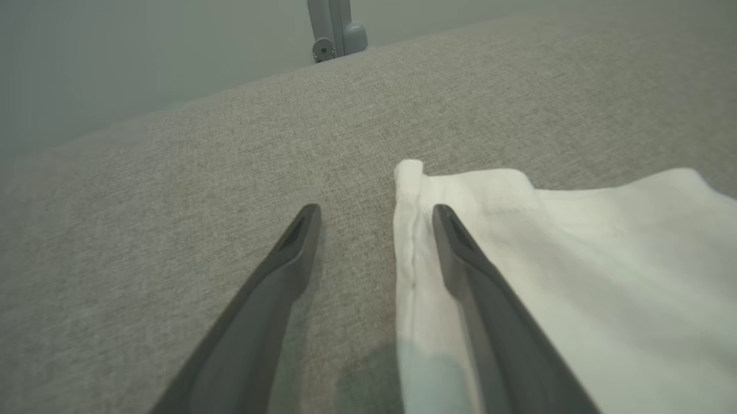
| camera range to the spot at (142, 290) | 8.9 cm |
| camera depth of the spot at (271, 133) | 12.6 cm |
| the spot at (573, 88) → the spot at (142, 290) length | 19.9 cm |
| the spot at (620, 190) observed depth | 9.9 cm |
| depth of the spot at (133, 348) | 7.9 cm |
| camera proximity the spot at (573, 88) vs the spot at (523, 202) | the spot at (523, 202) |
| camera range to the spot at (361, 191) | 10.6 cm |
